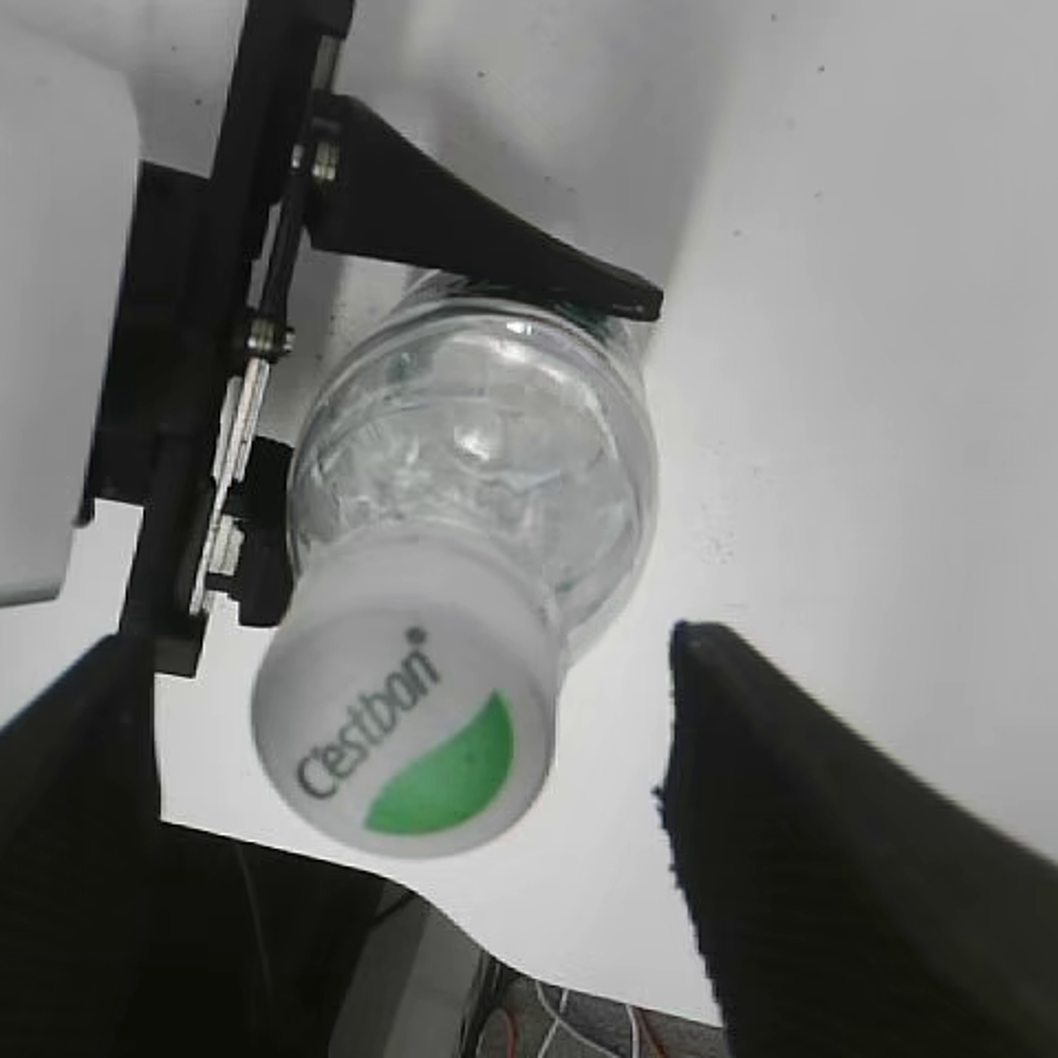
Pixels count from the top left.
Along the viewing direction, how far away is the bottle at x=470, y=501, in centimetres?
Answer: Estimated at 15.1 centimetres.
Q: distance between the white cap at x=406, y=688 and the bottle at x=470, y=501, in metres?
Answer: Estimated: 0.050 metres.
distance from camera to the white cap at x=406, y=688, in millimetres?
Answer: It's about 105 millimetres away.
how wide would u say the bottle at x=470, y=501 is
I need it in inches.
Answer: 2.0 inches or so.
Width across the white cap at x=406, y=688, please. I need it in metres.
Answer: Maybe 0.030 metres.
